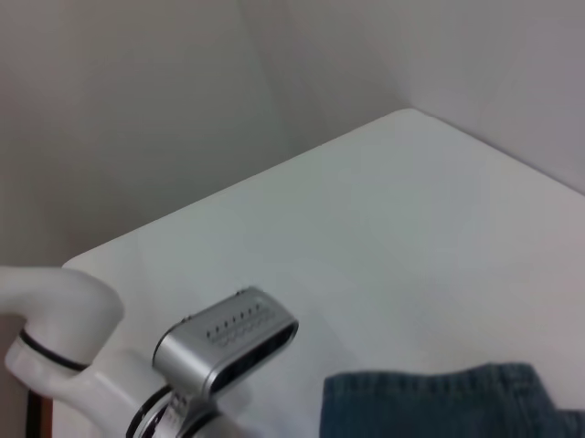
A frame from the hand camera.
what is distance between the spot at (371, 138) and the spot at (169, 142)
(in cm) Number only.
51.9
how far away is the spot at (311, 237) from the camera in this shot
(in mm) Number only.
672
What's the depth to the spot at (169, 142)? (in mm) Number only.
1167
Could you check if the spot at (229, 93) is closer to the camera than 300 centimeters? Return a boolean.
True
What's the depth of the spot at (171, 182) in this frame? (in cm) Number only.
122.2
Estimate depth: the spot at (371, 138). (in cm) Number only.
81.3
